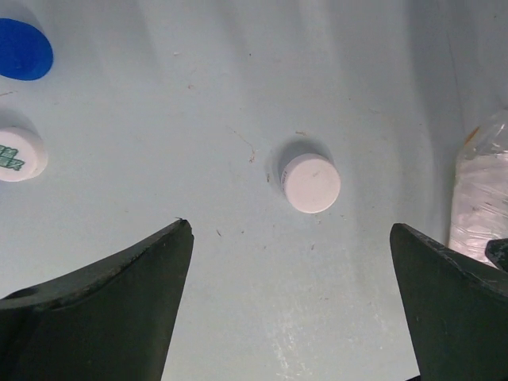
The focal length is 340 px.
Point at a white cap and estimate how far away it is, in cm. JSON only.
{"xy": [309, 178], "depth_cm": 22.8}
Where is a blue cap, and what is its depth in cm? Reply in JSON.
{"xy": [13, 45], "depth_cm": 17.7}
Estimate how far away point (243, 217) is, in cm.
23.6
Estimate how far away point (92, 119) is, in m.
0.202
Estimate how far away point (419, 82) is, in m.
0.237
